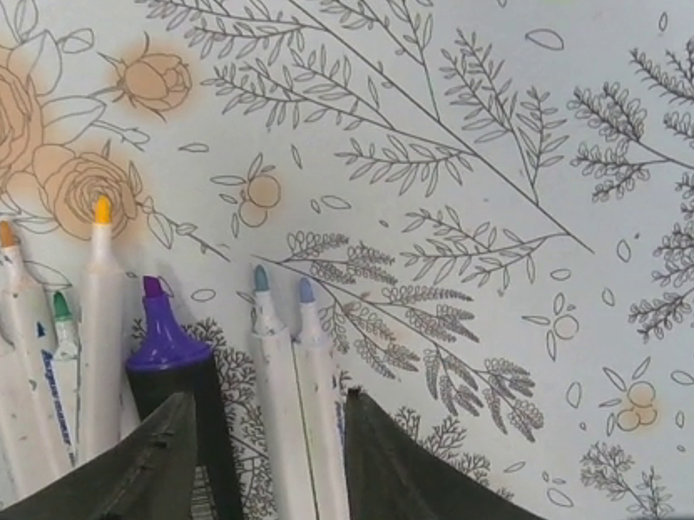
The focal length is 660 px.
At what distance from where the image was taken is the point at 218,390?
0.197 metres

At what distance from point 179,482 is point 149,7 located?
0.137 metres

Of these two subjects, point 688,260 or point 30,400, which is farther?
point 688,260

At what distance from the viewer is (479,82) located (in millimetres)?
202

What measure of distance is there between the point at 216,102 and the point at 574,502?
18.0cm

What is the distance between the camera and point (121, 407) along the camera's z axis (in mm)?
194

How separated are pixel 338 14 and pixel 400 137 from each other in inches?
1.54

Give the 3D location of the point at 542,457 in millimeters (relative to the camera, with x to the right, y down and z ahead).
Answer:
(67, 68, 227)

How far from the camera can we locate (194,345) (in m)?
0.194

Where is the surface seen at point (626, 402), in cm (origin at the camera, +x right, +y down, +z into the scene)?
(9.3, 4.8, 22.7)

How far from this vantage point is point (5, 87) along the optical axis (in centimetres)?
18.7

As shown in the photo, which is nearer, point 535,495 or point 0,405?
point 0,405

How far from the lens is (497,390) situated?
0.724 ft

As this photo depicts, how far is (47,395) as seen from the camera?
192mm

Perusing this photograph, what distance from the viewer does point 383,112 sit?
7.89 inches

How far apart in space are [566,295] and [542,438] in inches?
1.98

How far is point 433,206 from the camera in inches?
8.16

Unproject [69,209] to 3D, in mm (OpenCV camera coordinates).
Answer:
(-84, -15, 195)

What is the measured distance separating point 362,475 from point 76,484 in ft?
0.161

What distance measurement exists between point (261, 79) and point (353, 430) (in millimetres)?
112
